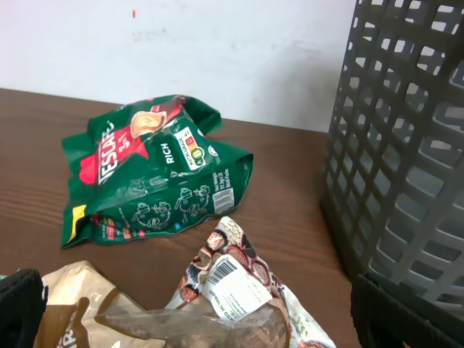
How far do I shift left or right to line up with the brown packet at (83, 295)?
left 3in
Which way and how far, on each of its three axes, should the hand travel to reach the patterned packet at (230, 290)?
right 1in; down 4in; forward 4in
Current distance from fingertips to the green pack at (161, 178)?
8in
tcp to the brown packet at (83, 295) along the approach axis, how far
4in
Is moving up or moving down in the wrist cam view what aims the gripper at the brown packet at (83, 295)?
down
